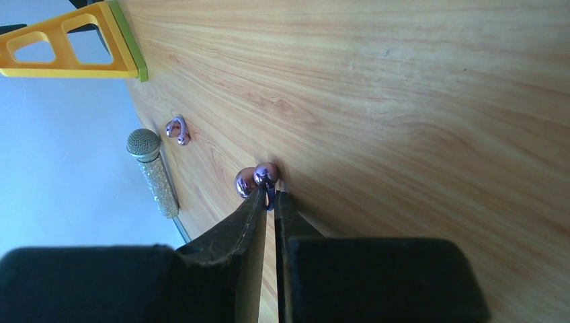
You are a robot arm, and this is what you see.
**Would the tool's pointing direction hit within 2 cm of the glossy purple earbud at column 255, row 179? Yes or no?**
yes

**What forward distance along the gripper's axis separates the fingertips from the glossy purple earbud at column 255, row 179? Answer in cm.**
About 0.5 cm, forward only.

